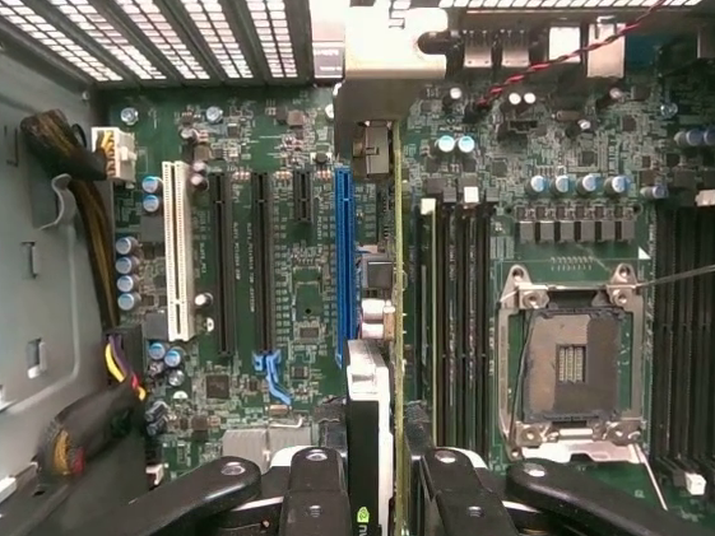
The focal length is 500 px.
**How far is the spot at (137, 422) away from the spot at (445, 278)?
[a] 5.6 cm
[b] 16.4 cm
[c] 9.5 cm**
b

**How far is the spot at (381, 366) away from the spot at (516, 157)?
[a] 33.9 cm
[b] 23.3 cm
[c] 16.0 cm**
c

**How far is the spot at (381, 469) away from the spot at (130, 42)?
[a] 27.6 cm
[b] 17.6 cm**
b

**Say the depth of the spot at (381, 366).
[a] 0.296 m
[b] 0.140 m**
b

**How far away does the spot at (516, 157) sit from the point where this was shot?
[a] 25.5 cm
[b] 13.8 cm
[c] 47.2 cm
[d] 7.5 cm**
a

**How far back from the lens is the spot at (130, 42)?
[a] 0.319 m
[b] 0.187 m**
b

